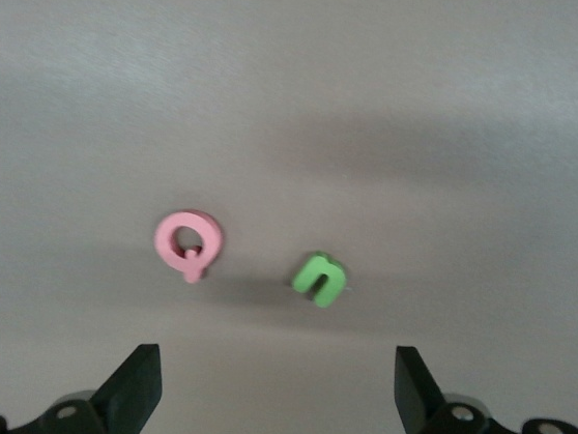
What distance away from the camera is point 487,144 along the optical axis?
202mm

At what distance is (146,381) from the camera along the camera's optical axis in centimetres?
14.0

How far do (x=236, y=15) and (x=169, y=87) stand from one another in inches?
1.87

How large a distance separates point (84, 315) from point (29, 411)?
80mm

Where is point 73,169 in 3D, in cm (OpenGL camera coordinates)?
(-11.2, 2.5, -21.1)

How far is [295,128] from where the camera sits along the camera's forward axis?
0.203 meters

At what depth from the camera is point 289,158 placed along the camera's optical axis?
0.207 meters

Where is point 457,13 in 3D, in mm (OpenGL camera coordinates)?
(80, 96, -186)

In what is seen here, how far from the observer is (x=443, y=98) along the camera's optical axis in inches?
7.74

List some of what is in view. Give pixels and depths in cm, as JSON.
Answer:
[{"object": "green letter", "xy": [333, 278], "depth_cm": 21.4}, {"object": "pink letter", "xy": [189, 242], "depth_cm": 22.0}]

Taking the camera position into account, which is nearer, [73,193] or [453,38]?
[453,38]

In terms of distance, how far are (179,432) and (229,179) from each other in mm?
166

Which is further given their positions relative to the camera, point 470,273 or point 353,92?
point 470,273

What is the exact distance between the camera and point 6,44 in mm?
196

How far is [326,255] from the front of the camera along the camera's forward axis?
0.717 feet

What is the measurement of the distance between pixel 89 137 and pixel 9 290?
10.3 centimetres

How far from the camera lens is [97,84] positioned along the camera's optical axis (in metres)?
0.200
